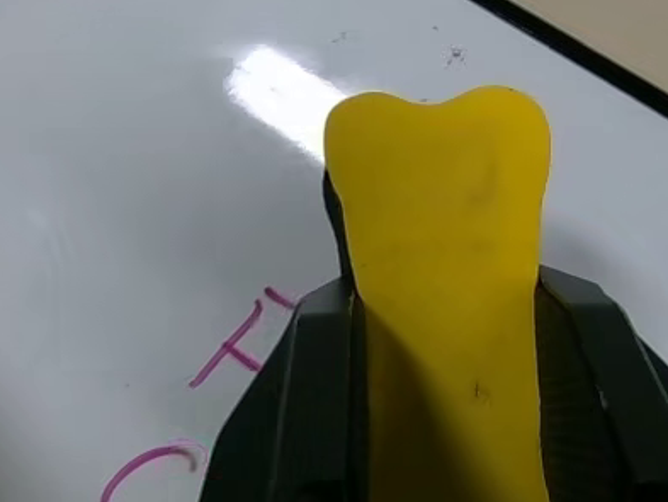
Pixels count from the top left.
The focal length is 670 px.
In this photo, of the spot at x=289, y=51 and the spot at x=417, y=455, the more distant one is the spot at x=289, y=51.
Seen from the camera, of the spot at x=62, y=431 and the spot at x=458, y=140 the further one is the spot at x=62, y=431.
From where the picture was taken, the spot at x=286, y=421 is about 0.068 meters away.
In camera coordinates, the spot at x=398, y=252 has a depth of 0.092 meters.
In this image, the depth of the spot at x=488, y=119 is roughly 0.096 meters.
